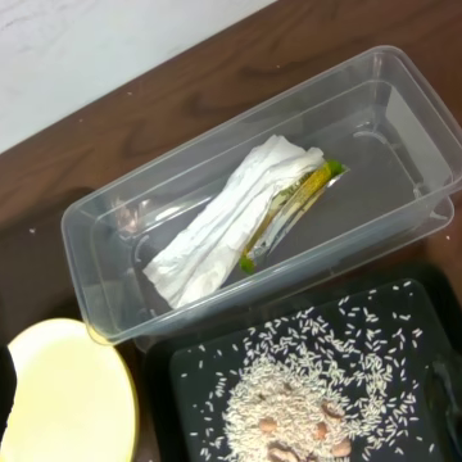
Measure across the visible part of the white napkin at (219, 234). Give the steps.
Physical span ≈ 19.5 cm
Opposite edges: (164, 296), (300, 147)
Apparent span = √((300 - 164)² + (296 - 147)²) = 202 px
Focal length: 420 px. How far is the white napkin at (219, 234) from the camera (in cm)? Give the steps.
Distance from the camera = focal length · physical span / apparent span = 420 · 19.5 / 202 = 40.5 cm
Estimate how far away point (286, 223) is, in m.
0.390
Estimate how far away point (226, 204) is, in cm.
41.0
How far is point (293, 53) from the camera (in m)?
0.467
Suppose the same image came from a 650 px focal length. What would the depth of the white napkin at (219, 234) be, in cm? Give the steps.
Distance from the camera = focal length · physical span / apparent span = 650 · 19.5 / 202 = 62.7 cm
